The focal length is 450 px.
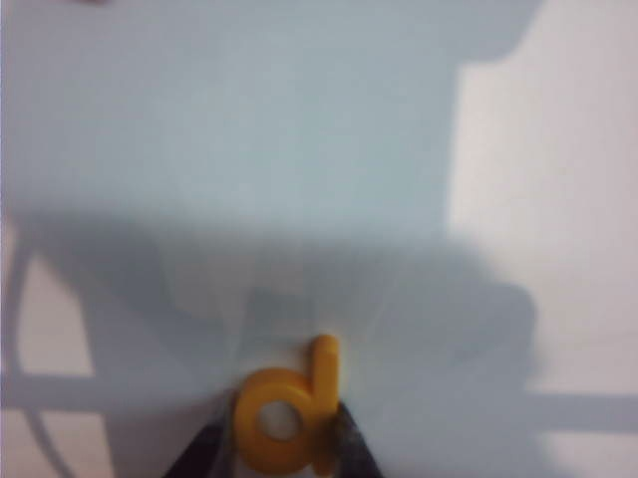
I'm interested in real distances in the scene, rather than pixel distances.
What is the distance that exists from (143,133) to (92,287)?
0.03 meters

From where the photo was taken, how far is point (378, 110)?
79mm

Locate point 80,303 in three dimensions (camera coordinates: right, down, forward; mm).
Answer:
(-50, 13, 94)

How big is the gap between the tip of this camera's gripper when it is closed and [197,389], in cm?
2.0

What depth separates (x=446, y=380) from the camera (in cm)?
9.7

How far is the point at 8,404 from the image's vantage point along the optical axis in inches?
4.06

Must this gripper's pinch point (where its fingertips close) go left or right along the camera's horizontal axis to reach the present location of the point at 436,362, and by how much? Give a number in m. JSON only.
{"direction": "right", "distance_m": 0.032}

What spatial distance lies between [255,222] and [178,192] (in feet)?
0.05

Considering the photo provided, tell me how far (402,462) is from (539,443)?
3.1 cm

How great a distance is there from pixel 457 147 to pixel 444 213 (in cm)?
1.2

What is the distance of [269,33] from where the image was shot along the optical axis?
0.08 m

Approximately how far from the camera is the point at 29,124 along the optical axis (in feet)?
0.27

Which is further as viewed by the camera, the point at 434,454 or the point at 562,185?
the point at 434,454

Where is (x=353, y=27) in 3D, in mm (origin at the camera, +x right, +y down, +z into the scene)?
(5, -35, 75)

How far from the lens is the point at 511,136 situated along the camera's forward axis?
8.0 centimetres

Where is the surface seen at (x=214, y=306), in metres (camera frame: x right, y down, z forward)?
(-0.022, 0.014, 0.093)

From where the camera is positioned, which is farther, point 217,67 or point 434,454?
point 434,454

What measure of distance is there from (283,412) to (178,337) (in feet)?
0.09

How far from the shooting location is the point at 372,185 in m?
0.08

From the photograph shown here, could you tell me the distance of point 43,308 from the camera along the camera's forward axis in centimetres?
9.4

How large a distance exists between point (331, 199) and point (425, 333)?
3.4 cm

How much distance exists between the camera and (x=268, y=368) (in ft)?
0.32

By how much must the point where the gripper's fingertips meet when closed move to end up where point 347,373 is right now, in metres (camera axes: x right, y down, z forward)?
(0.014, -0.008, 0.001)

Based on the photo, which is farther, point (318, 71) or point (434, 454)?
point (434, 454)
